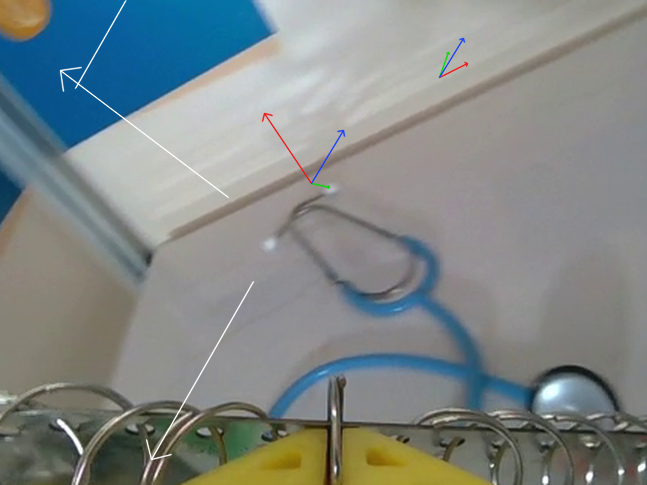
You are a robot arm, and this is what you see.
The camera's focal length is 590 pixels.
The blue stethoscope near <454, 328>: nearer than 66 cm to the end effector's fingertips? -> yes
